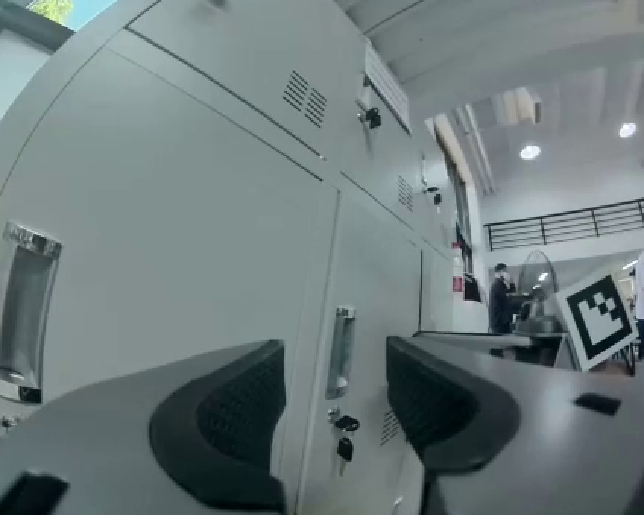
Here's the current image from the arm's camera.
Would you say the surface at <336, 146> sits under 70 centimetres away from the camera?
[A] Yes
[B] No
A
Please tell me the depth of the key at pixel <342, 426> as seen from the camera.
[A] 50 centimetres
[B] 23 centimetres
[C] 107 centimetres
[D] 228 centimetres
B
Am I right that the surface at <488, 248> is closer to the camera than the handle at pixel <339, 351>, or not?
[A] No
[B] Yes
A
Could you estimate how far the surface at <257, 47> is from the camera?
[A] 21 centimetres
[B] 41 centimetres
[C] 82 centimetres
A
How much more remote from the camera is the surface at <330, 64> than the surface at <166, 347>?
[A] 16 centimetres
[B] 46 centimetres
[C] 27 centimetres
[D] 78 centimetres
A
